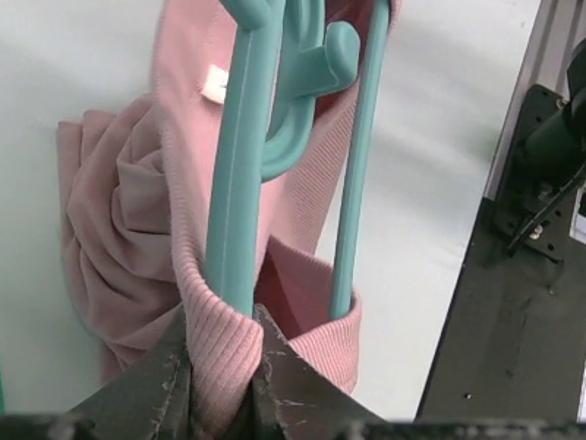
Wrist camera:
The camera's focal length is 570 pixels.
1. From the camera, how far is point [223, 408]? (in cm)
9.7 cm.
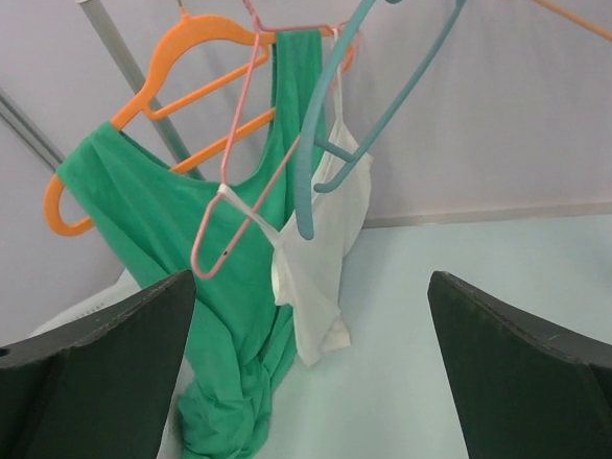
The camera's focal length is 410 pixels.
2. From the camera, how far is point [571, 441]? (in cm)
6.7 cm.
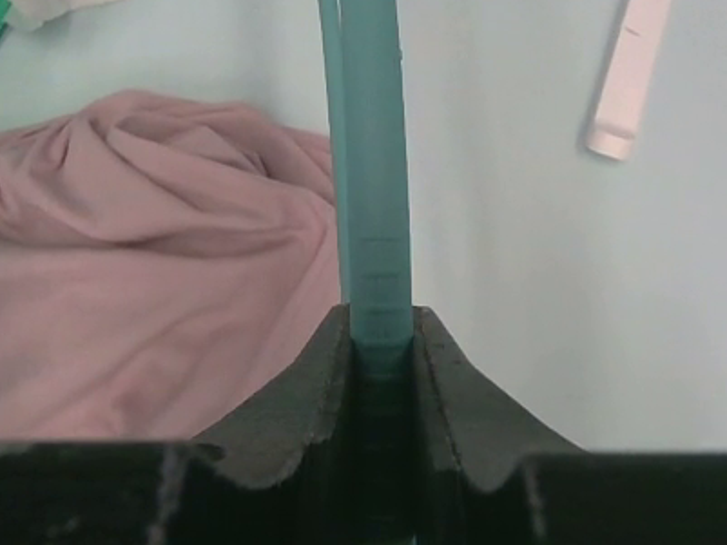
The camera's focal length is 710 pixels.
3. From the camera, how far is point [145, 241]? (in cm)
44.4 cm.
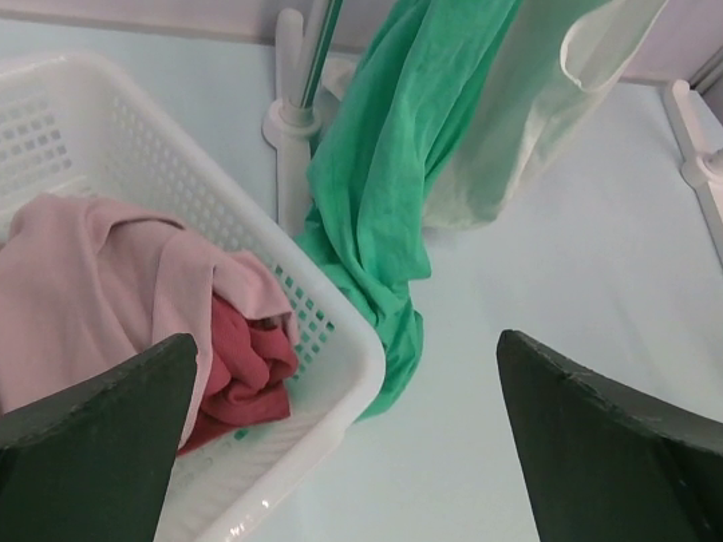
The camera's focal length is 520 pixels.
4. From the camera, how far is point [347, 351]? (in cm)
33.6 cm.
